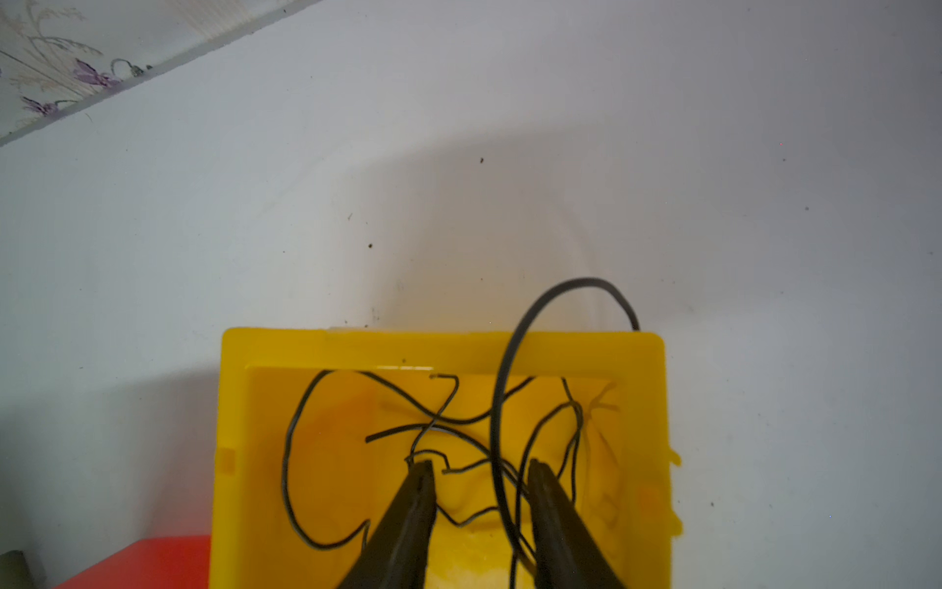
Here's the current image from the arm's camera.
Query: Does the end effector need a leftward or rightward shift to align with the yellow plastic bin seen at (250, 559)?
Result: left
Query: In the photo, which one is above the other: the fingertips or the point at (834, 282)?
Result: the point at (834, 282)
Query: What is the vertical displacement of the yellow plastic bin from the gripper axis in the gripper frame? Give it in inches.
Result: down by 0.8
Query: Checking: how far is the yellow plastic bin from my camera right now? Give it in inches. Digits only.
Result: 3.8
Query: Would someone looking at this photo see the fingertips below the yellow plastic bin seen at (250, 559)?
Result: no
